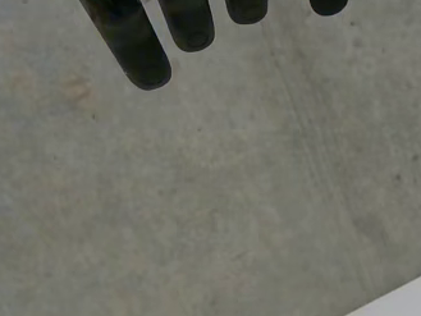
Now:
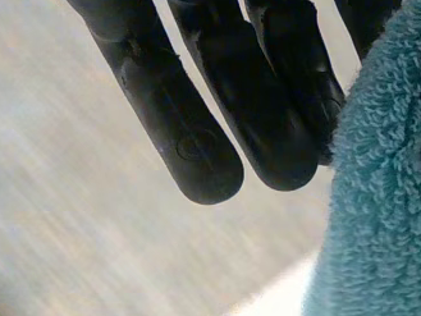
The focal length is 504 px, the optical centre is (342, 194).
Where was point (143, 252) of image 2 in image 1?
out of view
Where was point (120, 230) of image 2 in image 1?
out of view
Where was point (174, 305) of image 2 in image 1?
out of view
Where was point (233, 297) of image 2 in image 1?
out of view
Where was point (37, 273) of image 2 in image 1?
out of view
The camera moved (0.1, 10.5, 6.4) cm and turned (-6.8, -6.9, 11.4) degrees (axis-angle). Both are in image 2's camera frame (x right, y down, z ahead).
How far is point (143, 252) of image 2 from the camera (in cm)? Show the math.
Same point in image 1: out of view, so can't triangulate
Depth ≈ 60.2 cm
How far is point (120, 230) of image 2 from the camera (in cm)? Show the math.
Same point in image 1: out of view, so can't triangulate
Depth ≈ 59.2 cm
